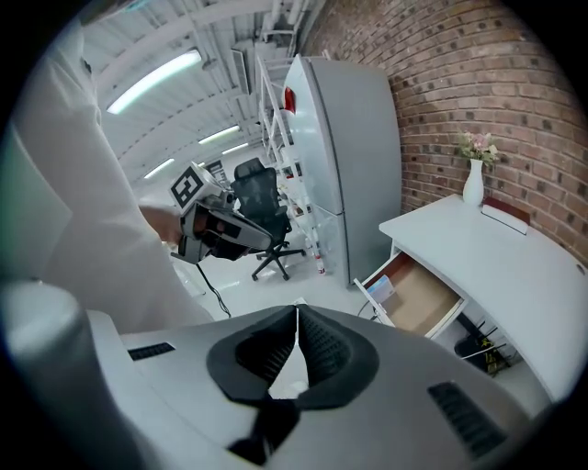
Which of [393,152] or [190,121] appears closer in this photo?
[393,152]

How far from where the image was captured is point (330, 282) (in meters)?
1.276

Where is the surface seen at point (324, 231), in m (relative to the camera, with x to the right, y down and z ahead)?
(0.239, -0.029, 1.153)

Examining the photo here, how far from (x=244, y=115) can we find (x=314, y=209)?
3881 mm

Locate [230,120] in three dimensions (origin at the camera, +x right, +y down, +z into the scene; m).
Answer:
(-1.811, -3.148, 2.986)

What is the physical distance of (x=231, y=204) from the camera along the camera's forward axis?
26.4 cm

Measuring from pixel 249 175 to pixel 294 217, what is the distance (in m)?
1.067

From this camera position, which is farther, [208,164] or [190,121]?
[208,164]

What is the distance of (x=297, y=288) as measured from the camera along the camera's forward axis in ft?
4.331

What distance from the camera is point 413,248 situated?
0.350 meters

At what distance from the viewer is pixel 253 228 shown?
219 mm

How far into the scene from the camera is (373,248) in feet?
3.368

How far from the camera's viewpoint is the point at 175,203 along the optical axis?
0.181m

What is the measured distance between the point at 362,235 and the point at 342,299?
1.861 ft

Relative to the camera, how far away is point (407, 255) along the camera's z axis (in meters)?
0.515

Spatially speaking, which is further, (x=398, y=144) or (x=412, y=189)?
(x=412, y=189)

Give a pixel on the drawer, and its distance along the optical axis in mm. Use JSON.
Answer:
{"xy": [420, 298], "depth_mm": 411}

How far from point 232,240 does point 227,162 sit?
17.652 feet
